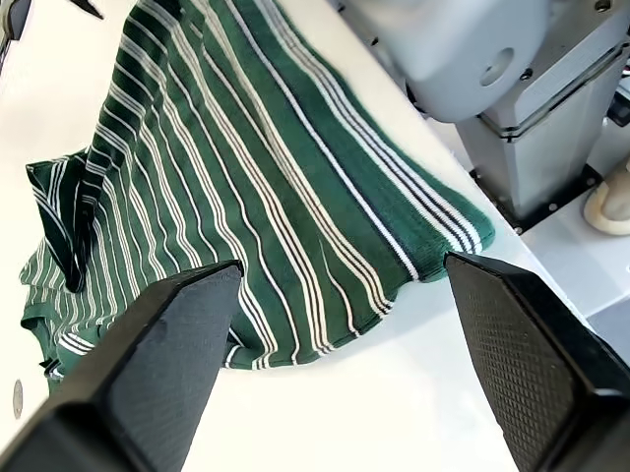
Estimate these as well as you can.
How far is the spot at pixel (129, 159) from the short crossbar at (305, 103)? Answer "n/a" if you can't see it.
n/a
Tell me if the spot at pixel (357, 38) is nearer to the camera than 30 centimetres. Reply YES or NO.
YES.
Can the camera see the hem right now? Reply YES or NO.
YES.
